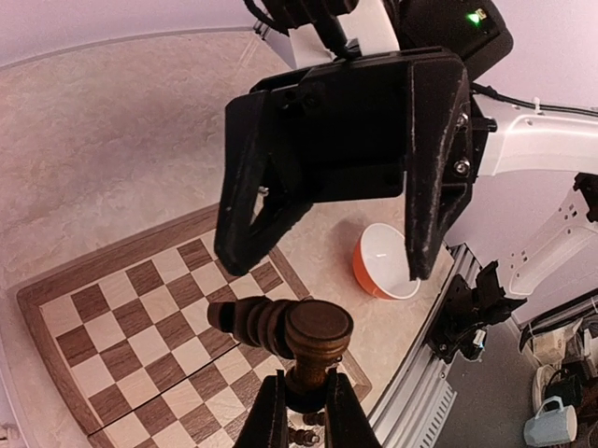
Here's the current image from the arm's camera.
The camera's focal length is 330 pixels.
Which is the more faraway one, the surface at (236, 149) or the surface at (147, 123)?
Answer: the surface at (147, 123)
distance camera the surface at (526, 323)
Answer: 67.0 cm
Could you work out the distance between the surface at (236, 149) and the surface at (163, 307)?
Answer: 23.0 cm
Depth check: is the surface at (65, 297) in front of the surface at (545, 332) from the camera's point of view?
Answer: yes
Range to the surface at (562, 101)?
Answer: 44.6 cm
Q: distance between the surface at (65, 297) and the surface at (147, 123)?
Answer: 26.9 cm
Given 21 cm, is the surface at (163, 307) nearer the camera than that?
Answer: no
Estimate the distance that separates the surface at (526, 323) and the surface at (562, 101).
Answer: 53.4 cm
